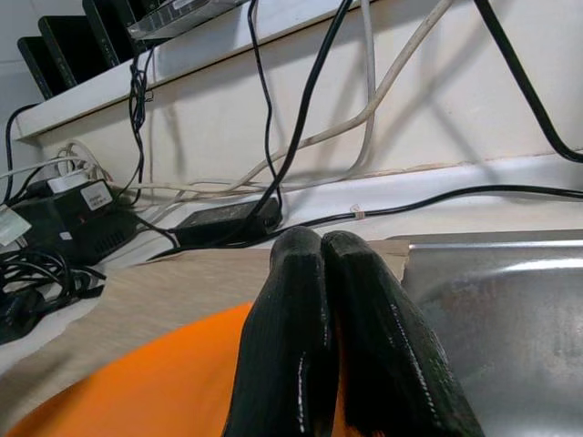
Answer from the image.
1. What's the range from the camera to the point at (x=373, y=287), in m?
It's roughly 0.069m from the lens.
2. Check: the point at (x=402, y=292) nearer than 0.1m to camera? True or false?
True.
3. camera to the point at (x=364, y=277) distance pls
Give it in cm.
It's 7.1cm away.
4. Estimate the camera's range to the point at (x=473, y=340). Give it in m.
Somewhere near 0.268m.
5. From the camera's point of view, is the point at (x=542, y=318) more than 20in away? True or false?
False.
